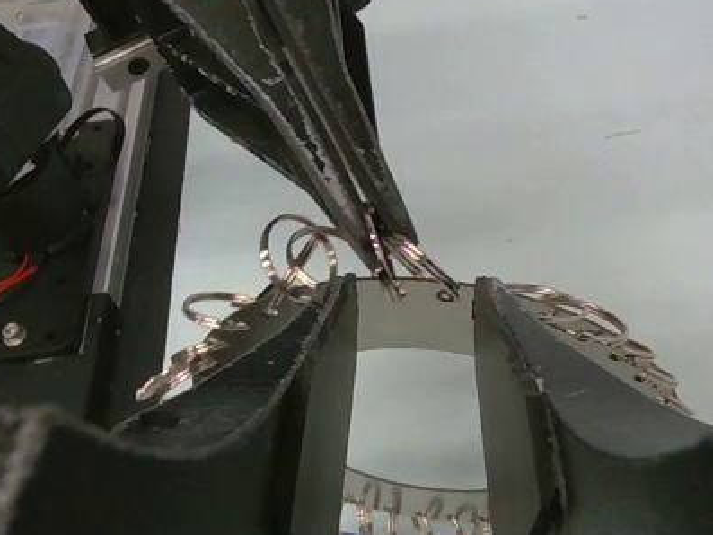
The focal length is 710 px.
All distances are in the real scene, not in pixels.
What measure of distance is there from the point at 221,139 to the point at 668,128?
0.32 metres

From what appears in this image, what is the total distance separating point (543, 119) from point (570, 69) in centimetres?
6.0

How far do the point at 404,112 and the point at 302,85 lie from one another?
1.232 feet

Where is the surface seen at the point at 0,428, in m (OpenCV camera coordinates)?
(-0.018, 0.008, 0.037)

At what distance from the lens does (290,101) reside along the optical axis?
150 millimetres

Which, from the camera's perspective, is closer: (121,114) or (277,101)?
(277,101)

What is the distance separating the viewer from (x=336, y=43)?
150 mm

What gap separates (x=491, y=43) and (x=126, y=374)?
362 mm

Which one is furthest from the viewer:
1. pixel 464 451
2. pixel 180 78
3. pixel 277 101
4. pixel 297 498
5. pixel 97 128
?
pixel 97 128

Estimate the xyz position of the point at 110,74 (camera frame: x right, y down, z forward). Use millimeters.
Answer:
(-68, -54, 198)

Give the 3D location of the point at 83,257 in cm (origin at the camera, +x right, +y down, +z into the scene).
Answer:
(-17.1, -0.7, 46.0)

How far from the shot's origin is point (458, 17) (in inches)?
22.51

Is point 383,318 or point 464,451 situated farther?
point 464,451

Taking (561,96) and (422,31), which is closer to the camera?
(561,96)

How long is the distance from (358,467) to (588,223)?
205 mm

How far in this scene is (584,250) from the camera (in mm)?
424

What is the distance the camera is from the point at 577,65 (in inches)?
20.39

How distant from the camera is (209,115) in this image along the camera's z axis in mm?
193

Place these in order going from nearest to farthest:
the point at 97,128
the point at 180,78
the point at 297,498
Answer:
the point at 297,498
the point at 180,78
the point at 97,128

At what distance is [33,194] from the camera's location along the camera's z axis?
43.1cm

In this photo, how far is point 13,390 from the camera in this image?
421 mm

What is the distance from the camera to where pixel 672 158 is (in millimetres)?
454
